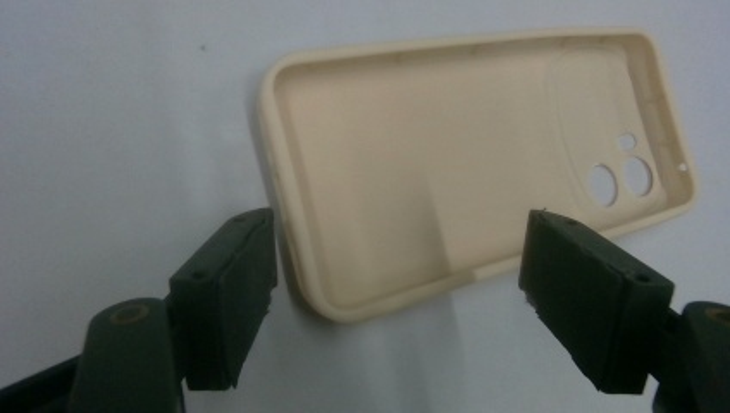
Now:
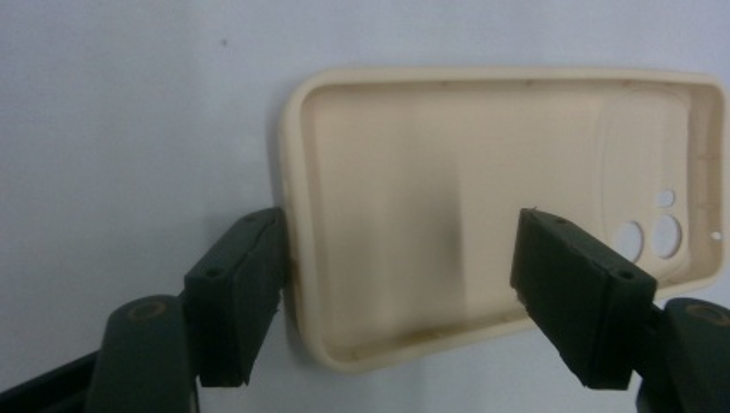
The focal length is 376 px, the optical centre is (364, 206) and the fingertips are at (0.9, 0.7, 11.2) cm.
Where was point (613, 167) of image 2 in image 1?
[569, 118]
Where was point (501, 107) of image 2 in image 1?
[453, 75]
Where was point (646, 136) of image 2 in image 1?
[592, 88]
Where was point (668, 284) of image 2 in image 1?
[649, 215]
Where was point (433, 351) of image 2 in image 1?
[423, 296]
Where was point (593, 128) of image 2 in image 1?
[541, 86]
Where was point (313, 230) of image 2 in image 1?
[303, 206]
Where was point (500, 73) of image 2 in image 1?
[445, 44]
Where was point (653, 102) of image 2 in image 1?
[590, 58]
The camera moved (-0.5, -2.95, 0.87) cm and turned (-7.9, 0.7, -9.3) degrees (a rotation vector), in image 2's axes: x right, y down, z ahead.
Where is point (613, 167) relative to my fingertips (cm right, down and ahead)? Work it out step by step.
In image 1: (569, 118)
Lens distortion: small
Without the rotation = (569, 118) rotated by (7.9, -0.7, 9.3) degrees = (587, 98)
Parallax in y = 98 − 167 = -69 px
Pixels from centre = 98 − 206 = -108 px
Depth = (focal length × move down − pixels from centre × move ahead) ÷ parallax = (376 × (-2.95) − (-108) × 0.87) ÷ (-69) = (-1109.2 − (-93.96)) ÷ (-69) = -1015.24 ÷ (-69) = 14.7 cm
Right of the camera = (x − centre x) × depth ÷ focal length = (613 − 364) × 14.7 ÷ 376 = 9.7 cm
Down from the camera = (y − centre y) × depth ÷ focal length = (167 − 206) × 14.7 ÷ 376 = -1.5 cm
Offset = (right, down, depth) − fingertips = (9.7, -1.5, 14.7) − (0.9, 0.7, 11.2) = (8.8, -2.2, 3.5) cm
Between the fingers? no
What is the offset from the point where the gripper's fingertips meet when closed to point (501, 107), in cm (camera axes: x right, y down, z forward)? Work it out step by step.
In image 1: (453, 75)
Lens distortion: small
Without the rotation = (453, 75) rotated by (7.9, -0.7, 9.3) degrees = (479, 31)
Parallax in y = 31 − 107 = -76 px
Pixels from centre = 31 − 206 = -175 px
Depth = (focal length × move down − pixels from centre × move ahead) ÷ parallax = (376 × (-2.95) − (-175) × 0.87) ÷ (-76) = (-1109.2 − (-152.25)) ÷ (-76) = -956.95 ÷ (-76) = 12.6 cm
Right of the camera = (x − centre x) × depth ÷ focal length = (501 − 364) × 12.6 ÷ 376 = 4.6 cm
Down from the camera = (y − centre y) × depth ÷ focal length = (107 − 206) × 12.6 ÷ 376 = -3.3 cm
Offset = (right, down, depth) − fingertips = (4.6, -3.3, 12.6) − (0.9, 0.7, 11.2) = (3.7, -4.0, 1.4) cm
Between the fingers? no
